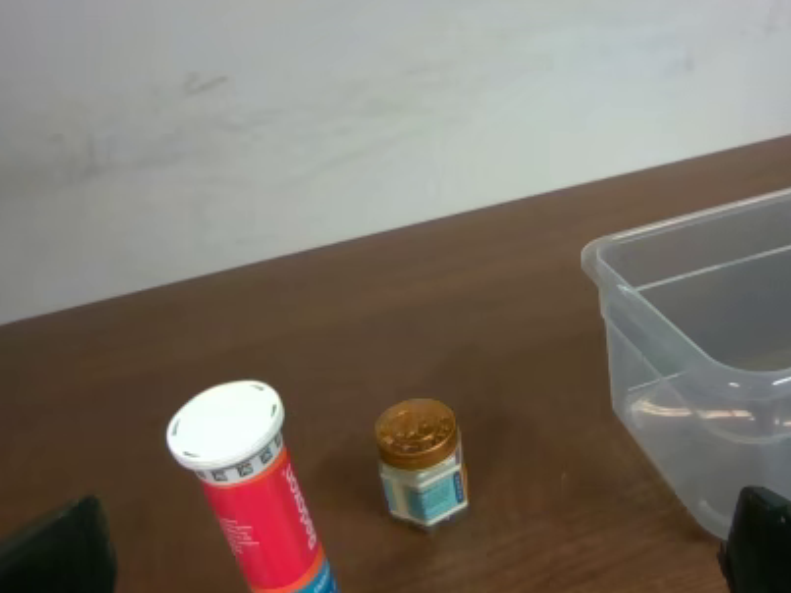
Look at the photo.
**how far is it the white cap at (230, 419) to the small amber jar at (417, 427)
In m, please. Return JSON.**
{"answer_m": 0.13}

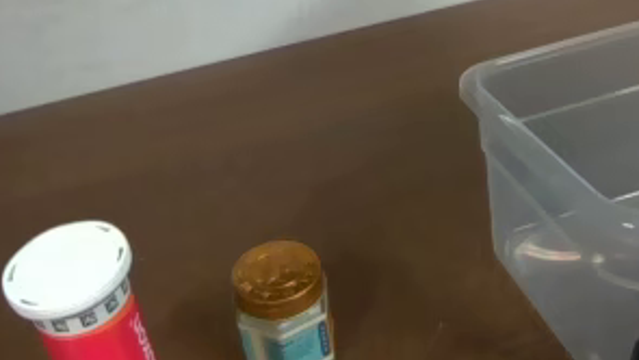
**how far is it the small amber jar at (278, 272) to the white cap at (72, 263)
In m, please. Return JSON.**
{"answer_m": 0.13}

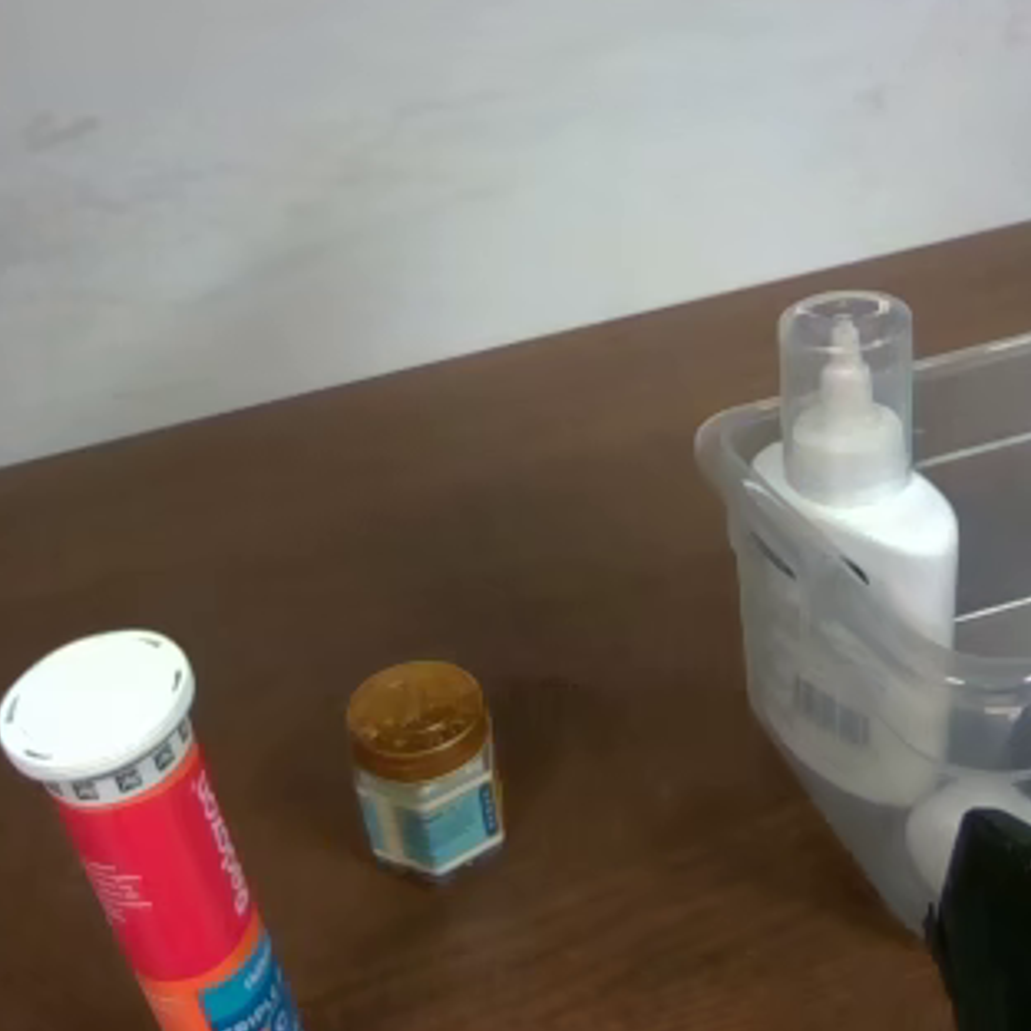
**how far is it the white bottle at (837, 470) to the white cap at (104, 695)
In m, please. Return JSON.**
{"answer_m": 0.18}

